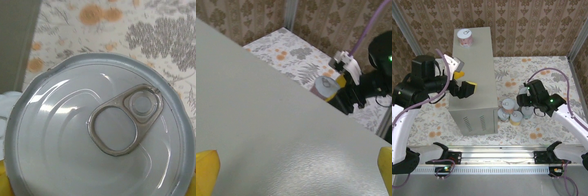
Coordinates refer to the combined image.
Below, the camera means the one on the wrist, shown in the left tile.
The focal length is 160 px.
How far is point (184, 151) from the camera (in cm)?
6.2
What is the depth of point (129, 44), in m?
0.285
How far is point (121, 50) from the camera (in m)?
0.284
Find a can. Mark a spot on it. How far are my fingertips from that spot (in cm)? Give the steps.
Where the fingertips would meet: pixel (97, 158), depth: about 9.3 cm
Can: pixel (99, 130), depth: about 6.8 cm
Ahead = object depth - fingertip depth = 6.8 - 9.3 = -2.5 cm
Right of the fingertips: about 0.0 cm
Down from the fingertips: about -2.2 cm
Distance = sqrt(ahead^2 + right^2 + down^2) = sqrt((-2.5)^2 + 0.0^2 + (-2.2)^2) = 3.3 cm
